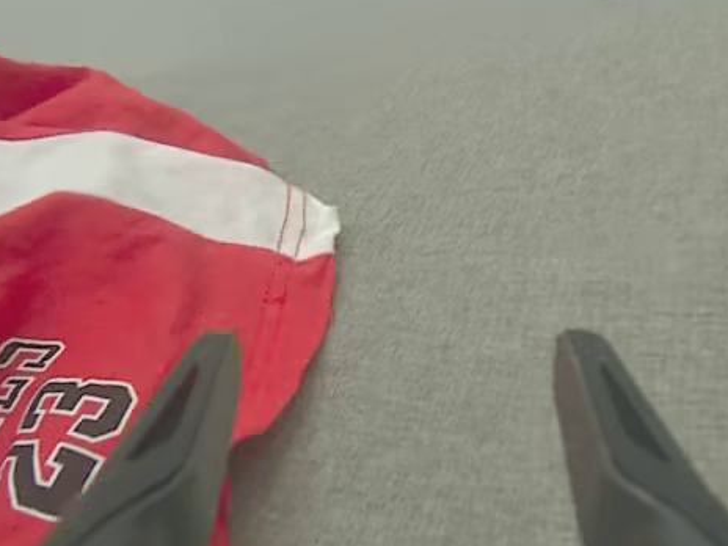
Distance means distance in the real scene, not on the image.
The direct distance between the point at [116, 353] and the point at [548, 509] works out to 109 mm.
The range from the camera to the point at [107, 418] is 178 mm.
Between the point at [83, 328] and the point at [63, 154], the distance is 55 mm.
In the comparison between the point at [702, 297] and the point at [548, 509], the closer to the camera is the point at [548, 509].
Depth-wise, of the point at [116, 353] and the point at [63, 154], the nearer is the point at [116, 353].
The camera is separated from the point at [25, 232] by 202 mm.
